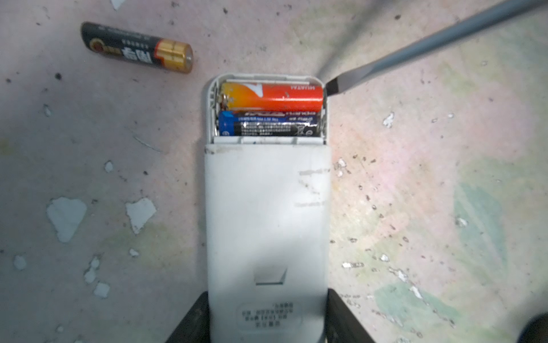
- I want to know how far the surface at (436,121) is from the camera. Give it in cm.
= 9.5
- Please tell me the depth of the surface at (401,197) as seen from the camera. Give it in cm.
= 9.7
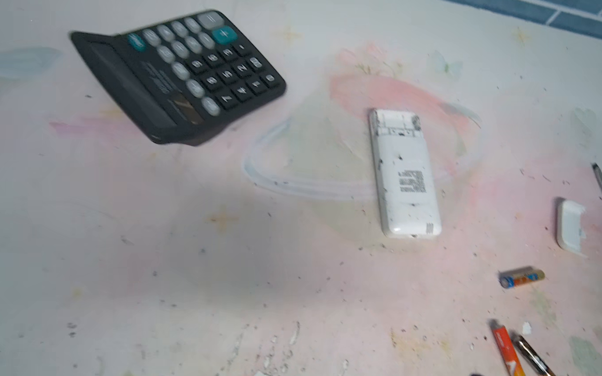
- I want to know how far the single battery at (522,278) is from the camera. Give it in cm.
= 26.3
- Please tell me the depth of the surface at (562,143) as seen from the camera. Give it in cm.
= 35.5
